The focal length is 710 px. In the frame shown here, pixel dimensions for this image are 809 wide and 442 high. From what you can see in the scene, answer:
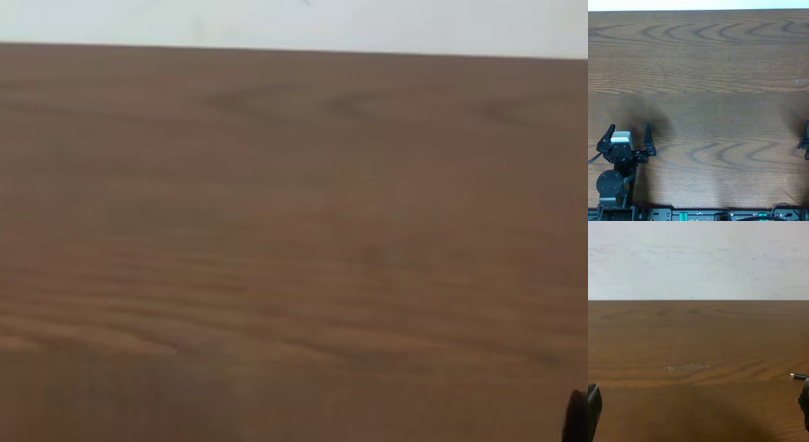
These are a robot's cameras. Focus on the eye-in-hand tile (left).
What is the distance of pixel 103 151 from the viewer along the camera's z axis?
46.1cm

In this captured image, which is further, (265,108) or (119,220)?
(265,108)

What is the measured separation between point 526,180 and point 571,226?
0.049 metres

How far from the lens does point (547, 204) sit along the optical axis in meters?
0.439

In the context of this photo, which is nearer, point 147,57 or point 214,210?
point 214,210

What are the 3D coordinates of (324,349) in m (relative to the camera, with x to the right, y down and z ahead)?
(0.013, 0.058, 0.333)

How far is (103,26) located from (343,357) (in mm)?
393

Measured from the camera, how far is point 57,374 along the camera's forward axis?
311 millimetres

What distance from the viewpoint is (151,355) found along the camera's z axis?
32.4cm

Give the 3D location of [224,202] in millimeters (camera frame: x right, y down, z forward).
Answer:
(-42, -11, 422)

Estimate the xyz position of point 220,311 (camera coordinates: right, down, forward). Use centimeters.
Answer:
(-3.7, 4.4, 34.9)

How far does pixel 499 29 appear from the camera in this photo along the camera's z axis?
602 millimetres

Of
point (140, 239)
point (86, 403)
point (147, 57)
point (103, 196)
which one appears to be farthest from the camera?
point (147, 57)

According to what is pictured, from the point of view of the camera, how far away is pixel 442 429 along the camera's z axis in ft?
0.990

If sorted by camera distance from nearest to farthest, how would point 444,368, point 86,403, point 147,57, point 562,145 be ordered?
point 86,403, point 444,368, point 562,145, point 147,57

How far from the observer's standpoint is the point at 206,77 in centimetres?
55.7

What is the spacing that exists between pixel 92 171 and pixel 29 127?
7.6cm

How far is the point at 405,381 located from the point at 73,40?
0.431 meters

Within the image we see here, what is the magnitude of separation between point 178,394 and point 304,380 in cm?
5.6

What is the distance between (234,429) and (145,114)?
10.97 inches

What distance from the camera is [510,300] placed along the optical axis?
0.367 metres

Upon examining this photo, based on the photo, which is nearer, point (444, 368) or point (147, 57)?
point (444, 368)

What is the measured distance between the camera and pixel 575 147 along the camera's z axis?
498 millimetres
